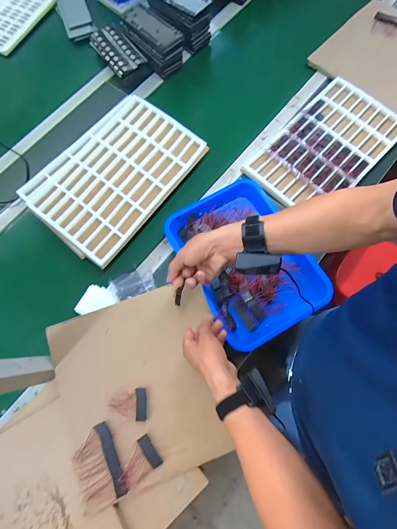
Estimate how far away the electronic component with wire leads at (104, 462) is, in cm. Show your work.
Endpoints: (91, 429), (112, 503)
Physical size ≈ 14.5 cm
Size in pixels = √((112 − 91)² + (503 − 429)²) = 77 px
Focal length ≈ 270 px
Depth = focal length × physical size ÷ size in pixels = 270 × 14.5 ÷ 77 = 50.8 cm
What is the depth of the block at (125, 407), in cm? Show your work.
Endpoints: (108, 404), (148, 404)
Physical size ≈ 8.0 cm
Size in pixels = 148 − 108 = 40 px
Depth = focal length × physical size ÷ size in pixels = 270 × 8.0 ÷ 40 = 54.0 cm
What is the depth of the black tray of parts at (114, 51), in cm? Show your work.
Endpoints: (97, 29), (133, 71)
Physical size ≈ 17.0 cm
Size in pixels = √((133 − 97)² + (71 − 29)²) = 55 px
Depth = focal length × physical size ÷ size in pixels = 270 × 17.0 ÷ 55 = 83.5 cm
